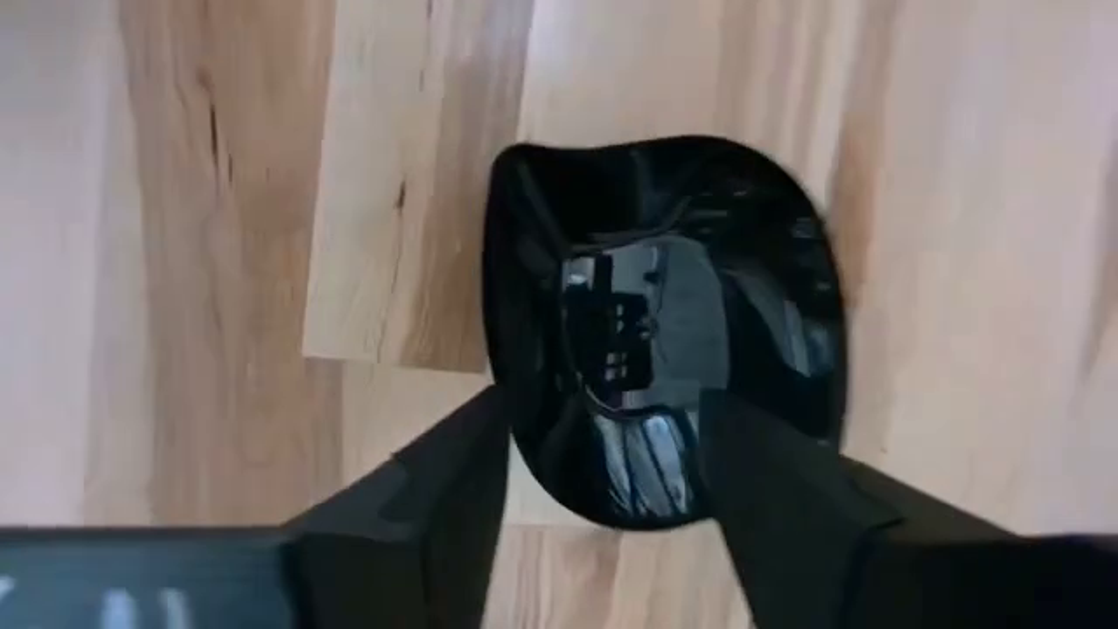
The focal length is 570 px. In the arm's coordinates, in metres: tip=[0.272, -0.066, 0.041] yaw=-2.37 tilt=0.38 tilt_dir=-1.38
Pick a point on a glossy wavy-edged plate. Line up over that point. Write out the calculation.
Glossy wavy-edged plate: pixel (664, 329)
Spot straight below the gripper: (586, 397)
Gap right in the picture: about 0.020 m
Gap up in the picture: about 0.015 m
Picture right, in the arm's axes = (cos(yaw), sin(yaw)) = (cos(-2.37), sin(-2.37)) = (-0.717, -0.697)
Picture up, in the arm's axes = (-sin(yaw), cos(yaw)) = (0.697, -0.717)
Move = gap right * picture right + gap up * picture up = 0.020 * (-0.717, -0.697) + 0.015 * (0.697, -0.717) = (-0.004, -0.025) m
Target = tip + move = (0.272, -0.066) + (-0.004, -0.025) = (0.268, -0.091) m
Length of the move = sqrt((-0.004)^2 + (-0.025)^2) = 0.025 m
Already lined up (within 0.02 m)? 0.025 >= 0.02, so no
